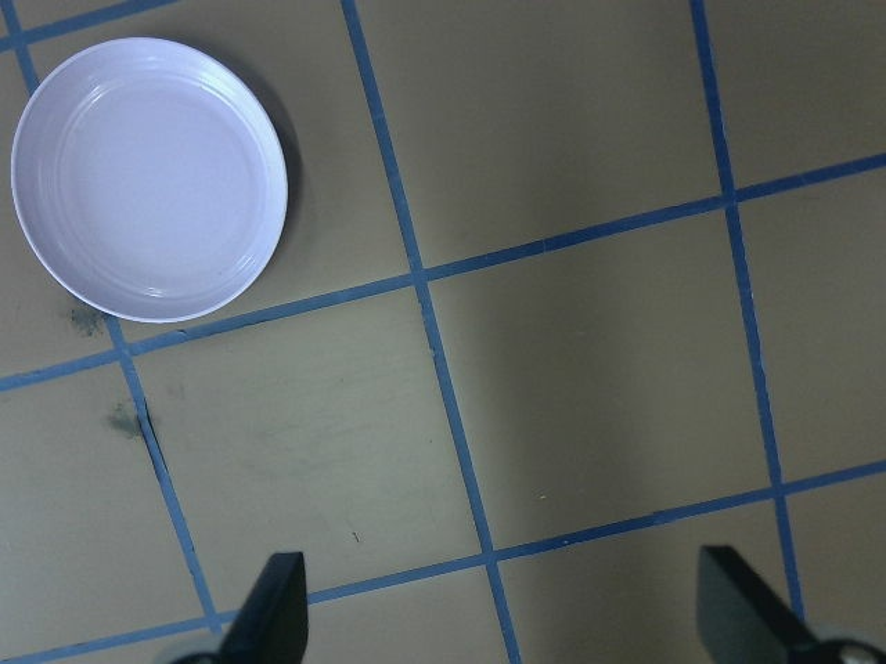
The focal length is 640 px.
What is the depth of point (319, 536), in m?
0.53
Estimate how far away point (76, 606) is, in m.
0.54
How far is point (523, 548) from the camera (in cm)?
52.7
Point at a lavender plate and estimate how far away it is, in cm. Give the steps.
Pixel: (148, 177)
Endpoints: (148, 38), (148, 323)
Apparent size = 323 - 38 = 285 px
Actual size ≈ 20.0 cm
Depth = focal length × actual size / apparent size = 640 × 20.0 / 285 = 44.9 cm
